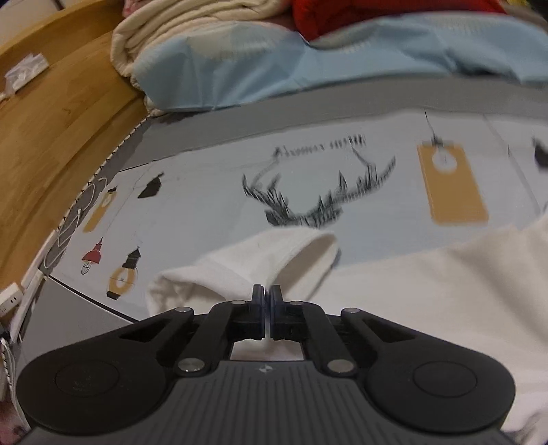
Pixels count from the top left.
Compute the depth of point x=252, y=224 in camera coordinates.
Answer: Estimated at 0.26 meters.
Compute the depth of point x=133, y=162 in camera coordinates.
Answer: Estimated at 0.56 meters.
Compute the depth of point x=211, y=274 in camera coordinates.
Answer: Estimated at 0.16 meters.
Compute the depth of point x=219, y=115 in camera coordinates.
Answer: Estimated at 0.52 meters.
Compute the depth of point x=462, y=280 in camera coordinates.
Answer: Estimated at 0.14 meters.
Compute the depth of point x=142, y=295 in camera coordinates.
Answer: Estimated at 0.26 meters.
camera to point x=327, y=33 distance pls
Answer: Depth: 0.44 meters.
